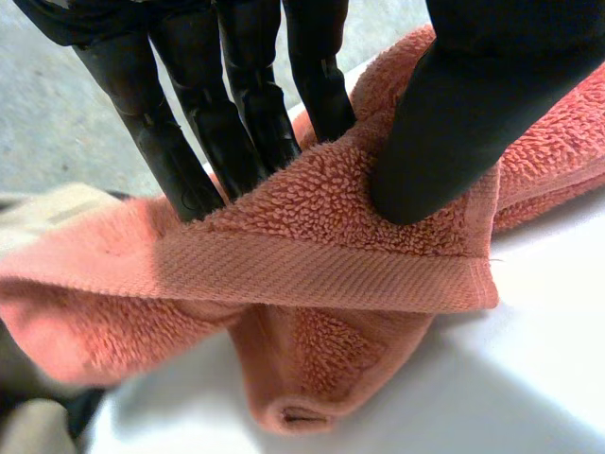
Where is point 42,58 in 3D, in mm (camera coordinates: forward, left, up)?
(474, 337, 222)

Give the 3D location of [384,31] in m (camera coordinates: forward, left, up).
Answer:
(0.686, -0.150, 0.369)

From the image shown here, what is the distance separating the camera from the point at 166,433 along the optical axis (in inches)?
5.62

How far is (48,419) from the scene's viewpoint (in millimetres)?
140

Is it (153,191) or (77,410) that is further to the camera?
(153,191)

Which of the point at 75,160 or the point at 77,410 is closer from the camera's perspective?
the point at 77,410

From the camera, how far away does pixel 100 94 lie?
51.0 centimetres

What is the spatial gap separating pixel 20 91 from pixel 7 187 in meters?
0.126

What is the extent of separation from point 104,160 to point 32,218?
0.369 meters

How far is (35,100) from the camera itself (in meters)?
0.480

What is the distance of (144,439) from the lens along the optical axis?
5.69 inches

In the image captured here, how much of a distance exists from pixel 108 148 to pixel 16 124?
10.8cm

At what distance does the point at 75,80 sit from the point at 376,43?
19.79 inches

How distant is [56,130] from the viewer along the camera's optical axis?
0.497m

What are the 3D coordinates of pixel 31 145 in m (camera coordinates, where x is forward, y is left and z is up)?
(0.488, 0.361, 0.113)

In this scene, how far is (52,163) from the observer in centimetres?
50.3

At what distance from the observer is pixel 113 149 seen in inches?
20.97

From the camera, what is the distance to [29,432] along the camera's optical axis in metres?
0.133

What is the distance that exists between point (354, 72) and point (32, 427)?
2.123 ft

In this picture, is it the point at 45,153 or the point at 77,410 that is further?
the point at 45,153

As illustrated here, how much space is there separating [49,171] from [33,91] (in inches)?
4.08
